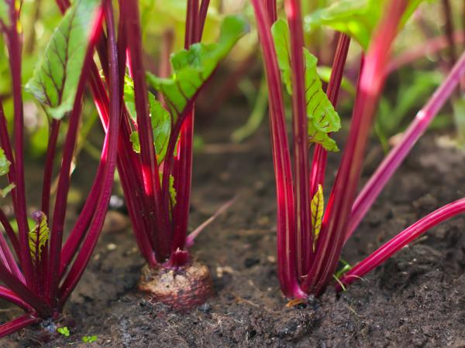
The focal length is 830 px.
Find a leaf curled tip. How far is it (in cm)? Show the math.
Pixel: (313, 90)
Endpoints: (276, 22), (336, 151)
Size in pixels = √((336 − 276)² + (151 − 22)²) = 142 px
Real size ≈ 8.8 cm
Distance = focal length × real size ÷ size in pixels = 830 × 8.8 ÷ 142 = 51.4 cm
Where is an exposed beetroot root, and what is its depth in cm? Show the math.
Pixel: (177, 285)
Endpoints: (139, 284), (212, 287)
Size in pixels = √((212 − 139)² + (287 − 284)²) = 73 px
Real size ≈ 5.0 cm
Distance = focal length × real size ÷ size in pixels = 830 × 5.0 ÷ 73 = 56.8 cm
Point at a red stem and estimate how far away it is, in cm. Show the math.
Pixel: (67, 168)
Endpoints: (50, 301), (99, 11)
Size in pixels = √((99 − 50)² + (301 − 11)²) = 294 px
Real size ≈ 18.4 cm
Distance = focal length × real size ÷ size in pixels = 830 × 18.4 ÷ 294 = 51.9 cm
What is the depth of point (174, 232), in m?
0.565
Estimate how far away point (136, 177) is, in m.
0.534
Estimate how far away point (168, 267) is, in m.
0.568
